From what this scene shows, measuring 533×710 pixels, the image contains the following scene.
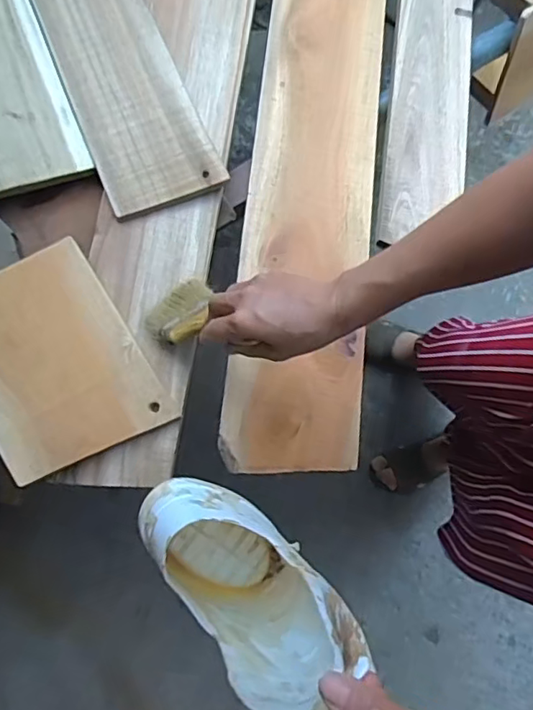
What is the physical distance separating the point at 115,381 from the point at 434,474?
31.41 inches

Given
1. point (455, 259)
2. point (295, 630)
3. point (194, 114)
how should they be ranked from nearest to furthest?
1. point (455, 259)
2. point (295, 630)
3. point (194, 114)

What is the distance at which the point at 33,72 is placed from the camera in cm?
71.0

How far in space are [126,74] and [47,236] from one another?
0.238 m

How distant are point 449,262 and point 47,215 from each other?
517 mm

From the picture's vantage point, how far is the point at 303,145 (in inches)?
28.62

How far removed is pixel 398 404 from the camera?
1217mm

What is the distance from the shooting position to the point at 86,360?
623mm

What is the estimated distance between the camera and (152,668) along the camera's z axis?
114.4cm

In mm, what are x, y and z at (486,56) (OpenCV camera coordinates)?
(335, -456, 802)

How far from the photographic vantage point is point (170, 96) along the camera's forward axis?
2.289 feet

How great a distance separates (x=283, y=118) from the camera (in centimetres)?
73.1

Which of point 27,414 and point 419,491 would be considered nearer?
point 27,414

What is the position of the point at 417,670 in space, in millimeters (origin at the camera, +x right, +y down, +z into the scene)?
(306, 632, 1155)

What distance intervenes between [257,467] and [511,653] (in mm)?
858

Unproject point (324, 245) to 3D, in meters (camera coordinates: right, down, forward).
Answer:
(0.074, -0.142, 0.700)

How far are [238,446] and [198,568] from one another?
0.559ft

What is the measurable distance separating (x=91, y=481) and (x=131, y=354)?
0.143 metres

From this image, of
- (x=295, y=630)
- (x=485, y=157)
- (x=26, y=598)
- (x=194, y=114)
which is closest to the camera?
(x=295, y=630)

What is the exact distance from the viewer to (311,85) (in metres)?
0.744

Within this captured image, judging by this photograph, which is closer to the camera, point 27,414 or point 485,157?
point 27,414

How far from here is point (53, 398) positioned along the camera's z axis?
0.609 metres

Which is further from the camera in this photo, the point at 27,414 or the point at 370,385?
the point at 370,385
